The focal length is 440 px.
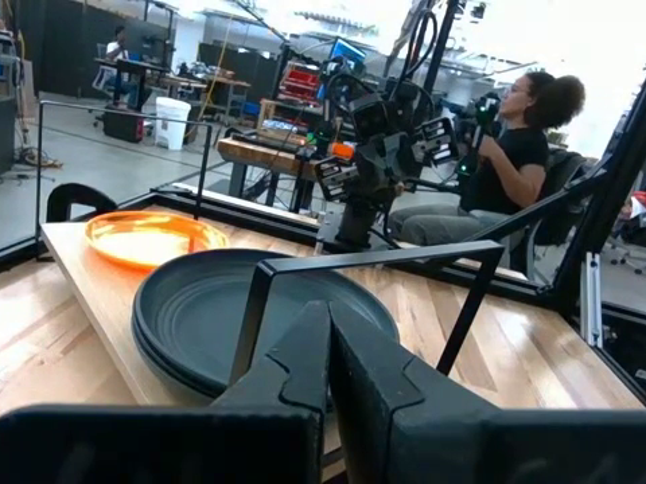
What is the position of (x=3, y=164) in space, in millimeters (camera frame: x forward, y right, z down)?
(3270, -2549, -618)

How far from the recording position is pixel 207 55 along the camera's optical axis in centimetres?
480.5

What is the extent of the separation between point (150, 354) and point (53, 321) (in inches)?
7.57

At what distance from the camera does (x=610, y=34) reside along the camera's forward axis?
4320 mm

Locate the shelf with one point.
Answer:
(471, 252)

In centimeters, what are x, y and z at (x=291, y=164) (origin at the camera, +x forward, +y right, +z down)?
(181.9, -13.6, -32.3)

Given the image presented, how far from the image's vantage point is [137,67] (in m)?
4.677

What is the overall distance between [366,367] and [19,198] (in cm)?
368.4

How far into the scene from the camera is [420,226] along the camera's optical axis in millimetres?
2092

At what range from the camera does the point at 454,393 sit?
63 mm

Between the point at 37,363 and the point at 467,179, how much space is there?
2093 mm

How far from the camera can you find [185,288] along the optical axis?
1.175ft

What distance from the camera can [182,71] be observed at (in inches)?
190.38

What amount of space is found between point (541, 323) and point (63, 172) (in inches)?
153.43

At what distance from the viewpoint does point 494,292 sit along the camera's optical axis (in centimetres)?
77.4

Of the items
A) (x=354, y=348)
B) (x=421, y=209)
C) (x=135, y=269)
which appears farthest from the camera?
(x=421, y=209)

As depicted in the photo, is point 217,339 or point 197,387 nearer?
point 197,387

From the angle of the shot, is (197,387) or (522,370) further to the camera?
(522,370)
